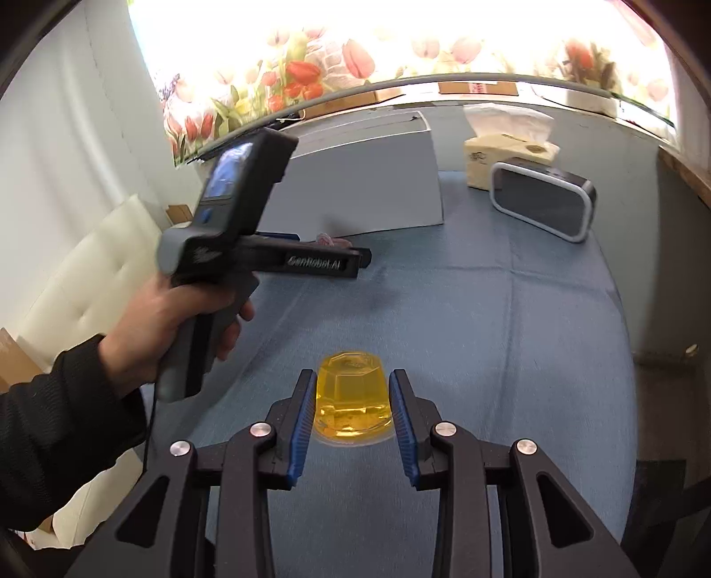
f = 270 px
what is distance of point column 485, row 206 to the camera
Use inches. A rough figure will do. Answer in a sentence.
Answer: It's 13 inches away.
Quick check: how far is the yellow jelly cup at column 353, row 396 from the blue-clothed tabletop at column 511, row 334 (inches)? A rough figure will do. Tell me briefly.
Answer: roughly 6 inches
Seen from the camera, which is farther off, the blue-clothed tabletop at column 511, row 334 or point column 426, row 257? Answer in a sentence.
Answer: Point column 426, row 257 is more distant.
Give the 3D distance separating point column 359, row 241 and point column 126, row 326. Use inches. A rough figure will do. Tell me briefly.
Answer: Roughly 11 inches in a straight line.
